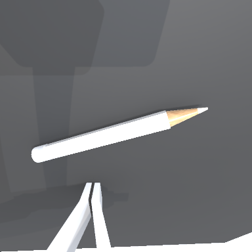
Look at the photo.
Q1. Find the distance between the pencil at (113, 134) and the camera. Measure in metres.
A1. 0.083 m

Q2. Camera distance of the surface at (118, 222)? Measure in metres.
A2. 0.238 m

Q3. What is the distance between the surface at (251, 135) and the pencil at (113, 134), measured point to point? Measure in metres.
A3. 0.087 m

